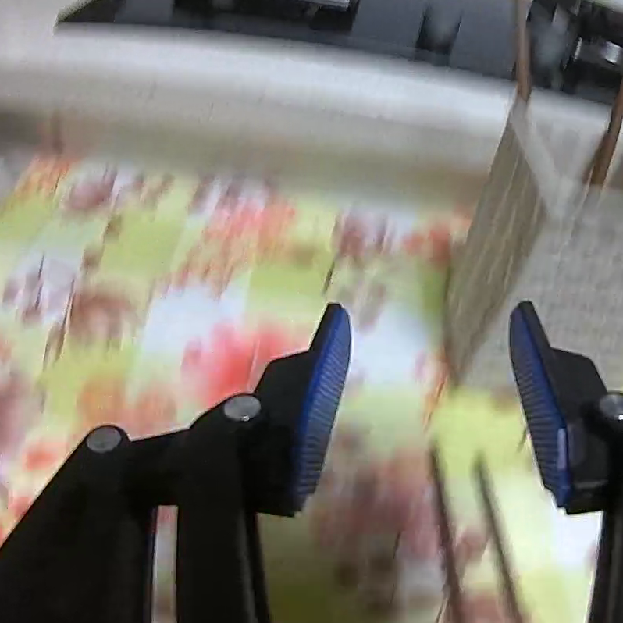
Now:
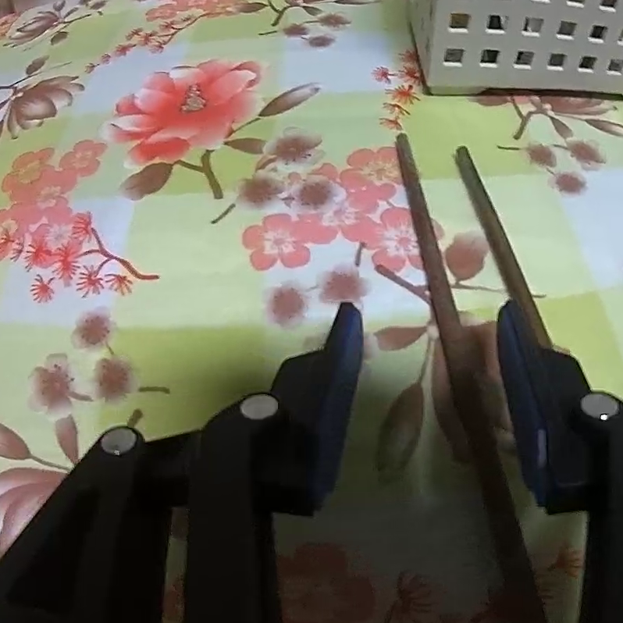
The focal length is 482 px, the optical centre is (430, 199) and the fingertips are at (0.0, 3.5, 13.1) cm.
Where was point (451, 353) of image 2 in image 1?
[457, 609]
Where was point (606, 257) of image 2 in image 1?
[571, 553]
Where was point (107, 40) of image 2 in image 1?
[166, 255]
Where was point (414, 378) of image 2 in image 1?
out of view
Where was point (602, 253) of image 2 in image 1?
[568, 550]
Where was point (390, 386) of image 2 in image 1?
out of view
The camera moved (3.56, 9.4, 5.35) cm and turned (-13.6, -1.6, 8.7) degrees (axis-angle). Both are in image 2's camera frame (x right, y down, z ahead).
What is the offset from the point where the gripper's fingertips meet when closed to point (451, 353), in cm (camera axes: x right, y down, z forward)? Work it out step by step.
Match in image 1: (457, 609)
Lens distortion: too large to triangulate
Depth ≈ 14.3 cm
Right of the camera = (x − centre x) × depth ÷ focal length = (451 − 430) × 14.3 ÷ 482 = 0.6 cm
Down from the camera = (y − centre y) × depth ÷ focal length = (353 − 199) × 14.3 ÷ 482 = 4.6 cm
Offset = (right, down, depth) − fingertips = (0.6, 4.6, 14.3) − (0.0, 3.5, 13.1) = (0.6, 1.1, 1.2) cm
Would closing now pinch that exact spot? maybe
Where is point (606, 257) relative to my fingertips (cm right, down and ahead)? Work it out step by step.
Match in image 1: (571, 553)
Lens distortion: too large to triangulate
Depth ≈ 17.5 cm
Right of the camera ≈ 6.8 cm
Down from the camera ≈ 2.2 cm
Offset = (right, down, depth) − fingertips = (6.8, 2.2, 17.5) − (0.0, 3.5, 13.1) = (6.8, -1.3, 4.4) cm
Would closing now pinch that exact spot? no
